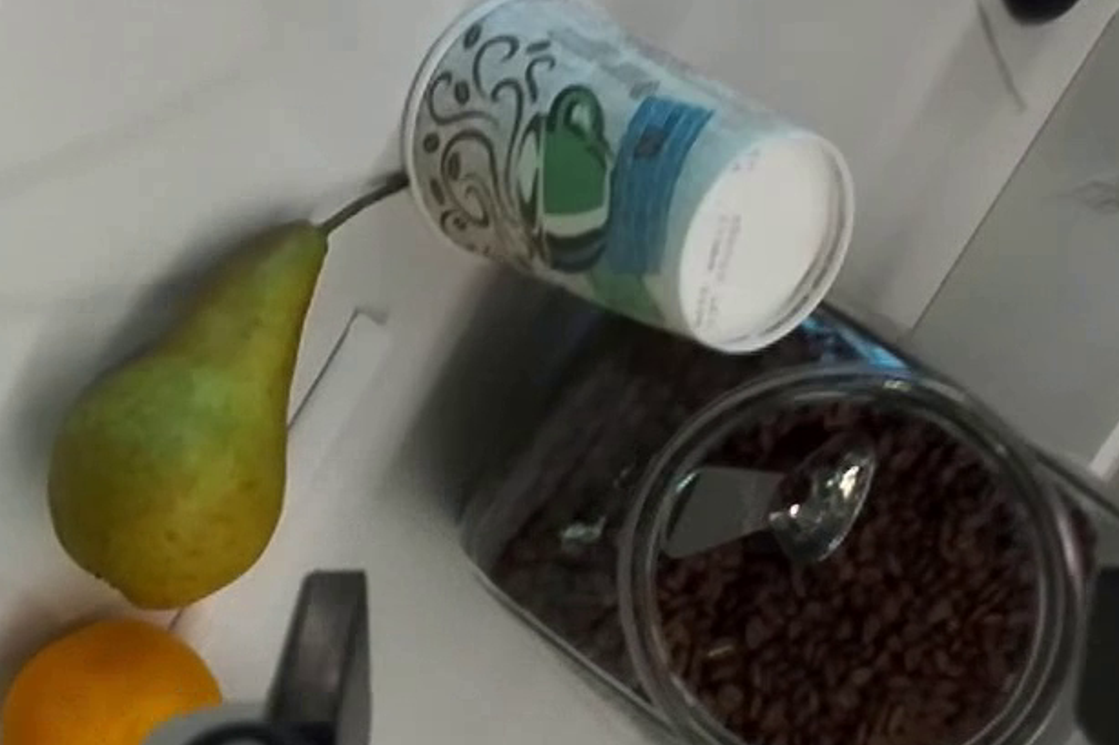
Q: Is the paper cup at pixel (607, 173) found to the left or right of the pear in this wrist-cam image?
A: right
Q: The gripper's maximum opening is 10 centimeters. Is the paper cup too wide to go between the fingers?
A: no
